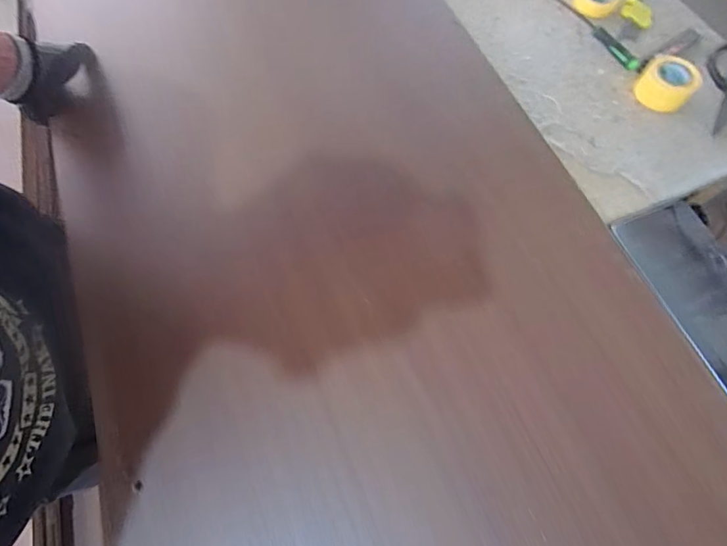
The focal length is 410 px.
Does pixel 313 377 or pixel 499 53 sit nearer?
pixel 313 377

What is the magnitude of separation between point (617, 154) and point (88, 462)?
80.0cm

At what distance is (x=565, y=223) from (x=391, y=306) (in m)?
0.221

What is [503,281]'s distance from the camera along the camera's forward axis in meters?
0.437

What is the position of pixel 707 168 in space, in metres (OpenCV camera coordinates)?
(0.430, -0.130, 0.515)

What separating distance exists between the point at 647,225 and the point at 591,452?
0.264 m

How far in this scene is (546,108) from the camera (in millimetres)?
559

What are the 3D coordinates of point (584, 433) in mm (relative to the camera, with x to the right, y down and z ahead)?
(205, 149, 383)

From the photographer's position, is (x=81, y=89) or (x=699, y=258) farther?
(x=81, y=89)

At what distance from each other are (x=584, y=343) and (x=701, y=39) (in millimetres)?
540

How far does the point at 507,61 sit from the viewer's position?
59.6cm

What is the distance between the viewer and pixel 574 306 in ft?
1.395

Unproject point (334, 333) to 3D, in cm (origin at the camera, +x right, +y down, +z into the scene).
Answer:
(-3.0, 6.2, 42.7)

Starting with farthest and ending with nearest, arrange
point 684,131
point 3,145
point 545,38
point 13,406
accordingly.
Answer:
point 3,145 > point 545,38 > point 684,131 > point 13,406

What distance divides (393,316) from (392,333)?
0.017 metres

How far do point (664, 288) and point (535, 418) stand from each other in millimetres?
202

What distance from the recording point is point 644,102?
0.563 metres

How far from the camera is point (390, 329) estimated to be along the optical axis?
16.81 inches

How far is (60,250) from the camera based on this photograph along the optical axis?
511 mm

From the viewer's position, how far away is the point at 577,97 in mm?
566

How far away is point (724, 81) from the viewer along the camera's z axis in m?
0.578

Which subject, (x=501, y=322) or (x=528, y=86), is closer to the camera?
(x=501, y=322)

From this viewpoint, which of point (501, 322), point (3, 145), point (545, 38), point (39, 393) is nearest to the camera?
point (39, 393)
